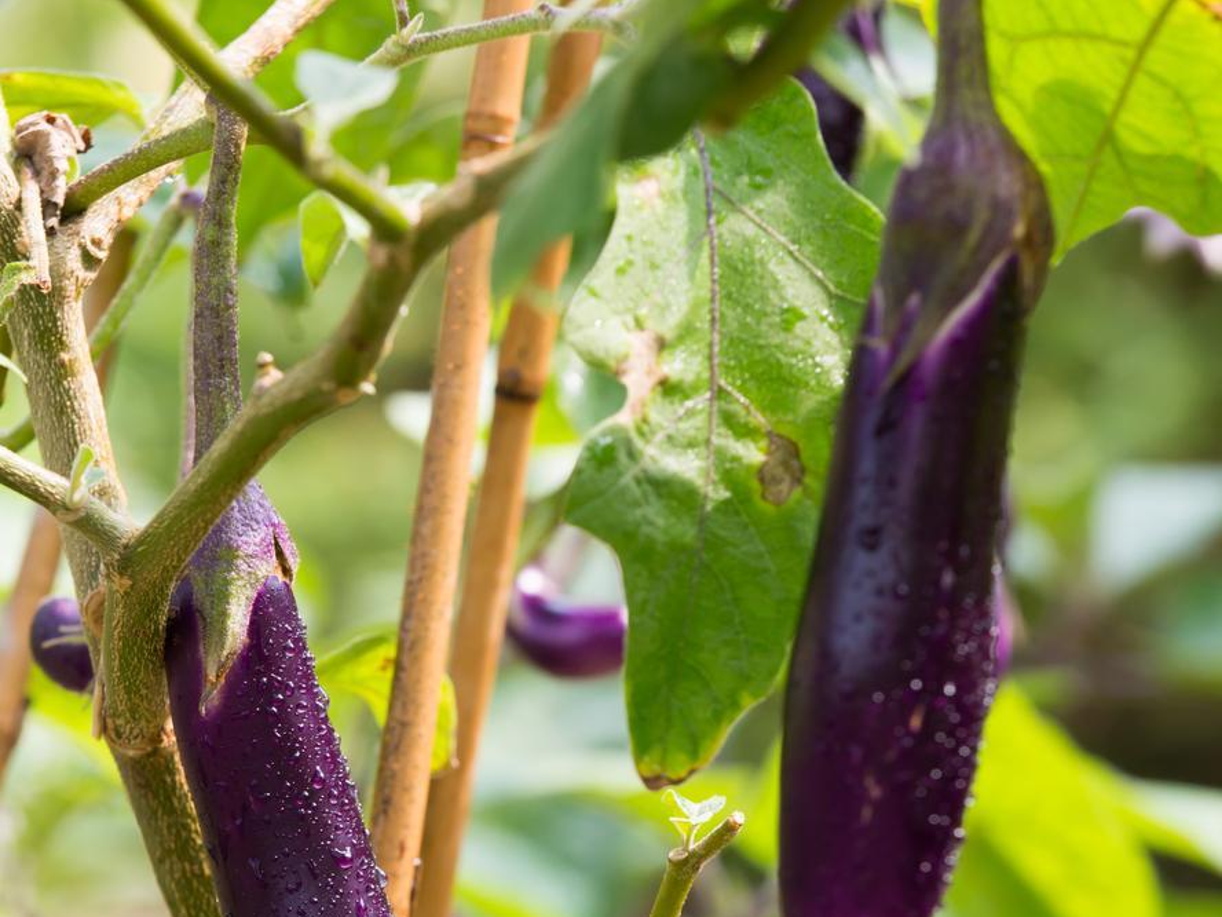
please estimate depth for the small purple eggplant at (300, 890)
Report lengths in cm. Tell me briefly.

Its depth is about 55.4cm.

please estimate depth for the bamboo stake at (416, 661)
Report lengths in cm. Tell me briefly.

Its depth is about 66.6cm.

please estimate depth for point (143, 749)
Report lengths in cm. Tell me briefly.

Its depth is about 58.4cm.

